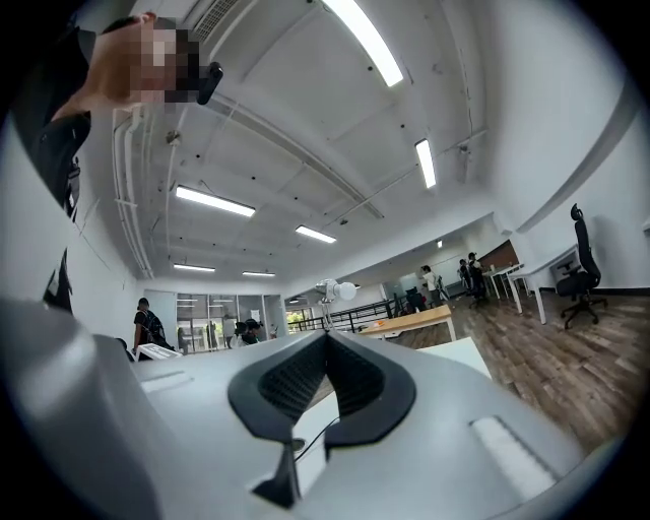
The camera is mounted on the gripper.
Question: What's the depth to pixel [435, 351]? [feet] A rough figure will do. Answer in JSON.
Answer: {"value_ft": 2}

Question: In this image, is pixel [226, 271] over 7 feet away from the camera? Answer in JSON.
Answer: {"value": true}

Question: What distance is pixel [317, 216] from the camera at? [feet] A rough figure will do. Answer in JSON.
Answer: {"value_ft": 13}

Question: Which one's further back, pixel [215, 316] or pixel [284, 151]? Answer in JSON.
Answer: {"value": "pixel [215, 316]"}

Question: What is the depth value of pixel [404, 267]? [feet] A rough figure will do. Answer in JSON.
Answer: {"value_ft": 16}

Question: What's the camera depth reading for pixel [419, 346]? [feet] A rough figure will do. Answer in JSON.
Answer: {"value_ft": 8}

